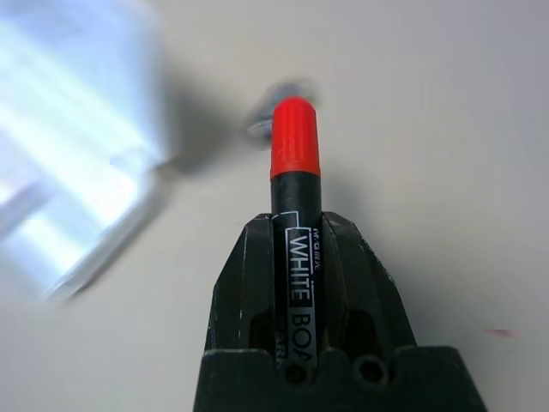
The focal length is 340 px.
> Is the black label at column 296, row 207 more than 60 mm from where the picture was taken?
Yes
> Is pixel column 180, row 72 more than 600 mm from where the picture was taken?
No
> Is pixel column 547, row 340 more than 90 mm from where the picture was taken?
Yes
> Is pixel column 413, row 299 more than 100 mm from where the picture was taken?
Yes
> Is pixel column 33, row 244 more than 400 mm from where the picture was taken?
No
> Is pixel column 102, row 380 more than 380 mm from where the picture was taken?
No
